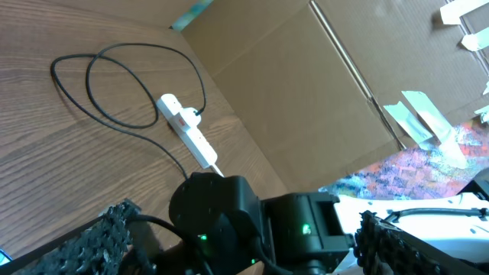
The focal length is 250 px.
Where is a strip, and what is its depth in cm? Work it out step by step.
Pixel: (405, 118)
Edges: (392, 104), (425, 140)
Size in pixels = sqrt((425 - 392)^2 + (140 - 104)^2) = 49 px
Actual size ≈ 16.4 cm
Depth = focal length * actual size / size in pixels = 250 * 16.4 / 49 = 83.7 cm
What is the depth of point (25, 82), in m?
0.37
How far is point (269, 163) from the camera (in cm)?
99.0
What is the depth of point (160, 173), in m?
0.49
